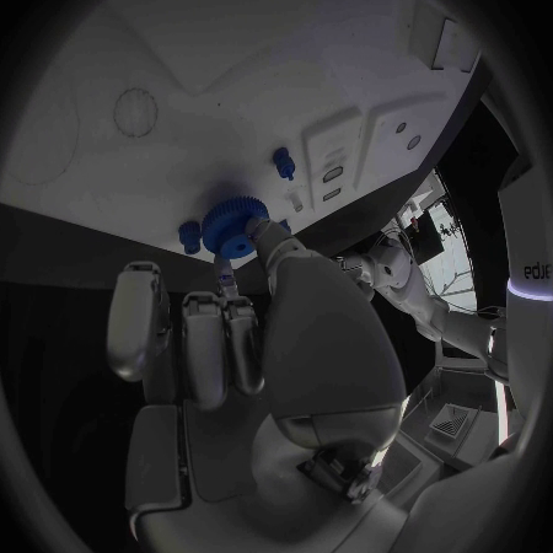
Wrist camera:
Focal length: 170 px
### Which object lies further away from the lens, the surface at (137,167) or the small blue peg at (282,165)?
The small blue peg at (282,165).

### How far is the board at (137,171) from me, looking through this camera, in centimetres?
7.2 cm.

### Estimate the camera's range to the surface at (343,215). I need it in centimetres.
30.6 cm.

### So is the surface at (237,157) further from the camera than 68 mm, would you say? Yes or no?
Yes.

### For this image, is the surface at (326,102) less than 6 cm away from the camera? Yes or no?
No.

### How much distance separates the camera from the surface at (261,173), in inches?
5.2 in.

